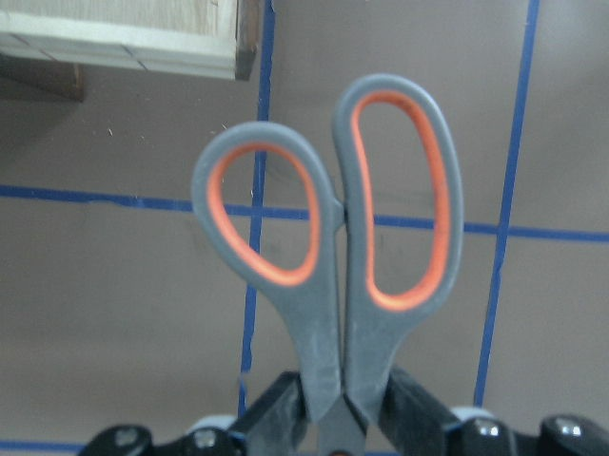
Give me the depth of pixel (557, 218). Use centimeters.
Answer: Pixel (557, 218) sits about 43.3 centimeters away.
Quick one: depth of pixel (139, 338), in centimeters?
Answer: Around 41.4 centimeters.
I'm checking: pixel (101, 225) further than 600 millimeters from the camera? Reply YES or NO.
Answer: NO.
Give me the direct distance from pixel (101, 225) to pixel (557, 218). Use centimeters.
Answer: About 43.2 centimeters.
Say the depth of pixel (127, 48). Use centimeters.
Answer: It's 22.8 centimeters away.
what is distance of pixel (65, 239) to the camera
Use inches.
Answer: 15.6 inches.
